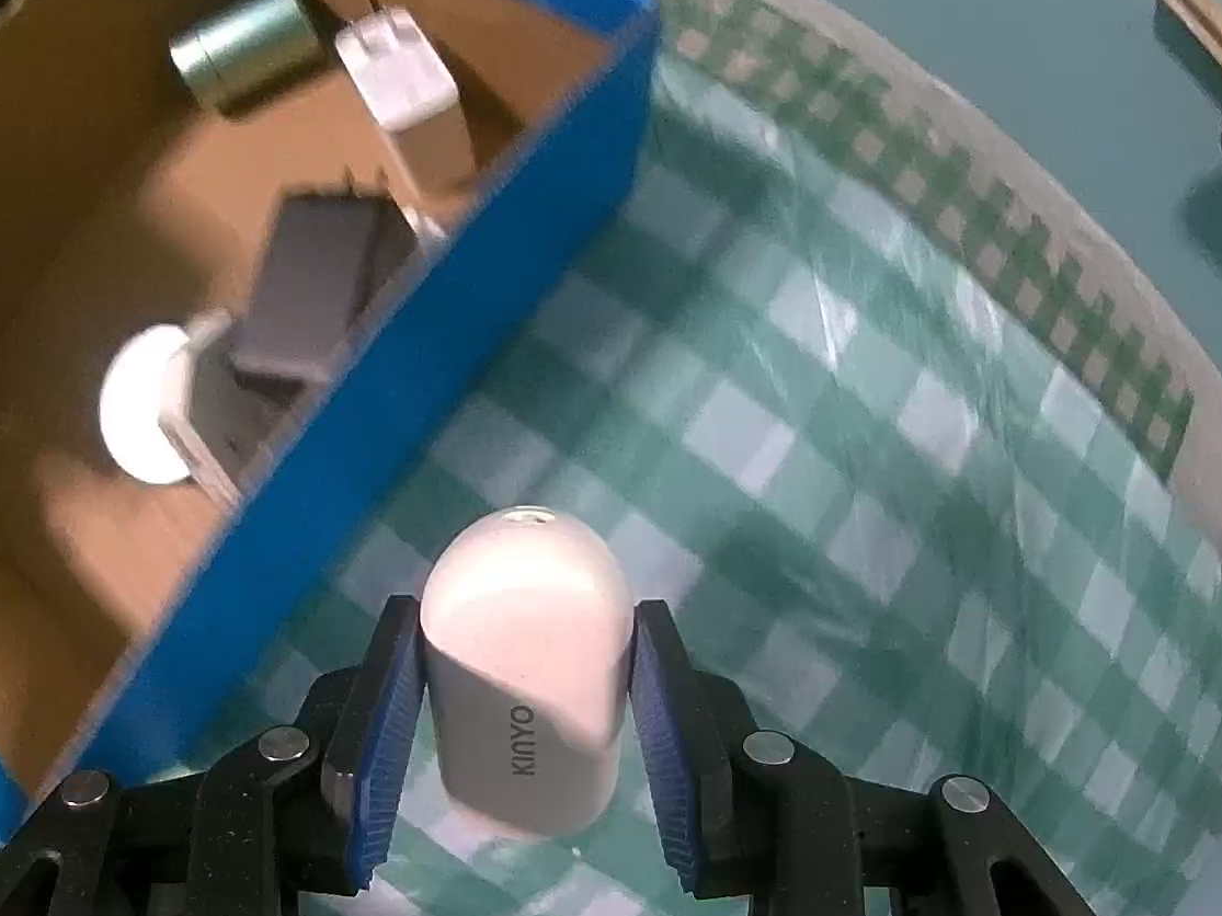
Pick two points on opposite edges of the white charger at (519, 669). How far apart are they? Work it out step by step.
Physical span ~ 3.3 cm
Opposite edges: (426, 661), (626, 680)
Apparent span = sqrt((626 - 426)**2 + (680 - 661)**2) = 201 px
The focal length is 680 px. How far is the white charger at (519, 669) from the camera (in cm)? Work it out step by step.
Depth = focal length * physical span / apparent span = 680 * 3.3 / 201 = 11.2 cm
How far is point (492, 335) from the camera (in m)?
0.227
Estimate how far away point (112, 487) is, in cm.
25.5
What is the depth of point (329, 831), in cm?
6.6
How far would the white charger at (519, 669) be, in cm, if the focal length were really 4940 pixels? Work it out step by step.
Depth = focal length * physical span / apparent span = 4940 * 3.3 / 201 = 81.1 cm
